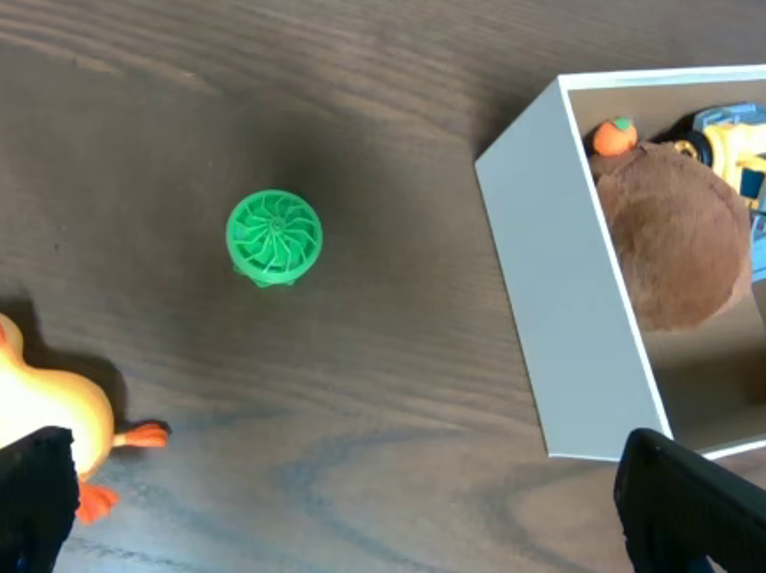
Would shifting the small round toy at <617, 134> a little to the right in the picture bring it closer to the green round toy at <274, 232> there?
No.

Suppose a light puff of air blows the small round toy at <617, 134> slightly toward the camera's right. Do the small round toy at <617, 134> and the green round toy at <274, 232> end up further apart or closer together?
Further apart.

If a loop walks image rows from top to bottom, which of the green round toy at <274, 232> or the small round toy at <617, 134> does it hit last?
The green round toy.

